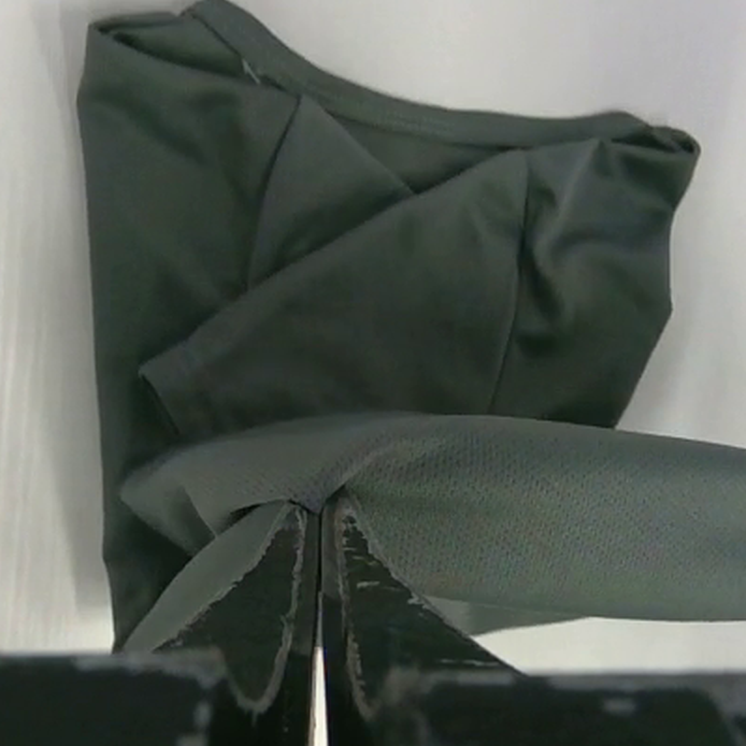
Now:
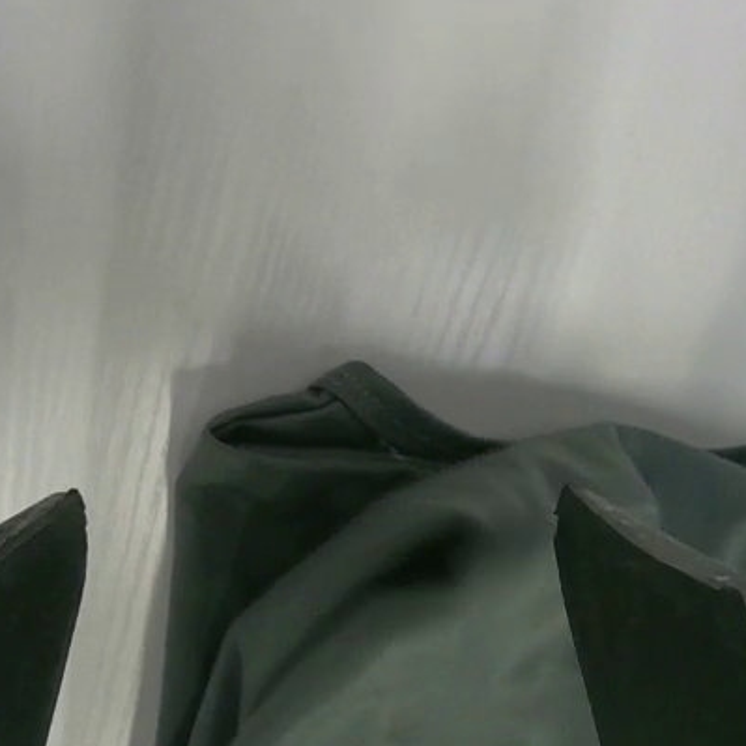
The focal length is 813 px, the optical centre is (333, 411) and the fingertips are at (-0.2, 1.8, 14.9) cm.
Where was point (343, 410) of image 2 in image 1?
[209, 31]
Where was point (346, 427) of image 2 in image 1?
[213, 44]
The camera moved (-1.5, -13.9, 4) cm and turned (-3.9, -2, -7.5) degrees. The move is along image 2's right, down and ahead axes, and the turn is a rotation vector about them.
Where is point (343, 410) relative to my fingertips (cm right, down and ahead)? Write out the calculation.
In image 1: (209, 31)
Lens distortion: small
With the camera's turn undone = (209, 31) rotated by (3.9, 2, 7.5) degrees = (290, -49)
Shift in y = -49 − 410 = -459 px
Pixels from centre = -49 − 411 = -460 px
Depth = (focal length × move down − pixels from centre × move ahead) / shift = (813 × (-13.9) − (-460) × 4) / (-459) = (-11300.7 − (-1840)) / (-459) = -9460.7 / (-459) = 20.6 cm
Right of the camera = (x − centre x) × depth / focal length = (343 − 333) × 20.6 / 813 = 0.3 cm
Down from the camera = (y − centre y) × depth / focal length = (410 − 411) × 20.6 / 813 = 0.0 cm
Offset = (right, down, depth) − fingertips = (0.3, 0.0, 20.6) − (-0.2, 1.8, 14.9) = (0.5, -1.8, 5.7) cm
Between the fingers? no
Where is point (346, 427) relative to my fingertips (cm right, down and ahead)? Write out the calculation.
In image 1: (213, 44)
Lens distortion: small
With the camera's turn undone = (213, 44) rotated by (3.9, 2, 7.5) degrees = (292, -34)
Shift in y = -34 − 427 = -461 px
Pixels from centre = -34 − 411 = -445 px
Depth = (focal length × move down − pixels from centre × move ahead) / shift = (813 × (-13.9) − (-445) × 4) / (-461) = (-11300.7 − (-1780)) / (-461) = -9520.7 / (-461) = 20.7 cm
Right of the camera = (x − centre x) × depth / focal length = (346 − 333) × 20.7 / 813 = 0.3 cm
Down from the camera = (y − centre y) × depth / focal length = (427 − 411) × 20.7 / 813 = 0.4 cm
Offset = (right, down, depth) − fingertips = (0.3, 0.4, 20.7) − (-0.2, 1.8, 14.9) = (0.5, -1.4, 5.8) cm
Between the fingers? no
